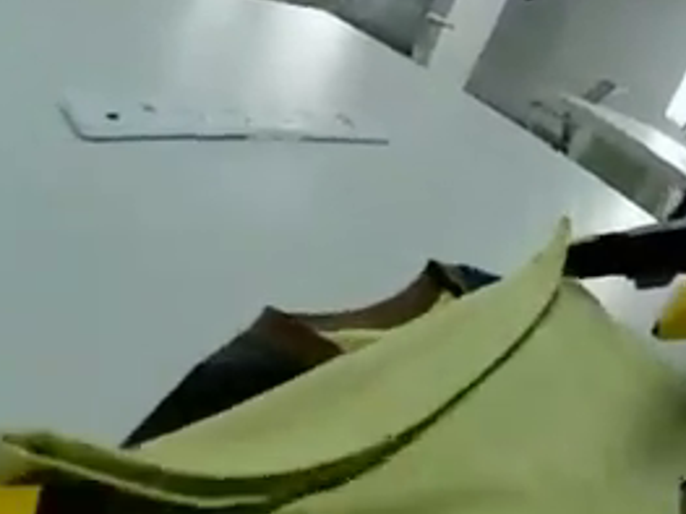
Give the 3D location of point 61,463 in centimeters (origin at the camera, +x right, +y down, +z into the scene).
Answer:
(-6.4, 4.6, 10.7)

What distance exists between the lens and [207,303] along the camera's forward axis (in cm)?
22.8

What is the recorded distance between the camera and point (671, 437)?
0.832 feet

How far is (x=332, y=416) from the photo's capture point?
0.180 m

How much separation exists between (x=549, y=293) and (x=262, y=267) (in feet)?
0.540

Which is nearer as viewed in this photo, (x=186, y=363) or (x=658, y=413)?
(x=186, y=363)

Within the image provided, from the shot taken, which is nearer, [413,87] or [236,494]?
[236,494]

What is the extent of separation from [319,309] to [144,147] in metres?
0.160

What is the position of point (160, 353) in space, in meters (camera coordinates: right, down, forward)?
(-0.068, 0.035, 0.193)

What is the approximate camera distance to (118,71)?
40.7cm

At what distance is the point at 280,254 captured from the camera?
0.279 m

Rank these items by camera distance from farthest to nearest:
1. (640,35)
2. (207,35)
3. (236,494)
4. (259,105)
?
(640,35), (207,35), (259,105), (236,494)

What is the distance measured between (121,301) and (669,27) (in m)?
5.059

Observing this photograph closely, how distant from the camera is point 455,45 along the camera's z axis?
418.4 cm

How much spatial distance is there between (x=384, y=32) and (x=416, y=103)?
7.248 ft

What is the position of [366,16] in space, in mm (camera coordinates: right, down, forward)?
(113, -1259, 2697)

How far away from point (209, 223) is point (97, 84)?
0.603ft

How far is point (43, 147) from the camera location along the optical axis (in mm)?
276

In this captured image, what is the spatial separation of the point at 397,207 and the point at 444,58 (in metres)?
4.212

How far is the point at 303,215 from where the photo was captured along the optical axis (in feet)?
1.062

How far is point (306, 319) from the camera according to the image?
23.6cm

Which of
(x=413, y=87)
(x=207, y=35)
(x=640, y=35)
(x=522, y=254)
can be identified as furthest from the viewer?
(x=640, y=35)
